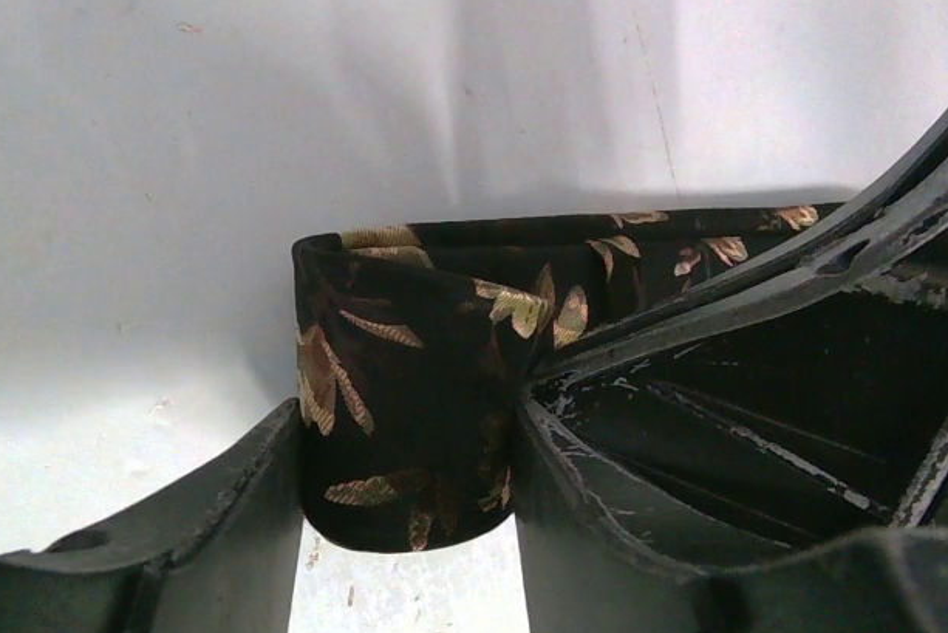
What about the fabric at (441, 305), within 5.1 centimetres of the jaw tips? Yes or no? Yes
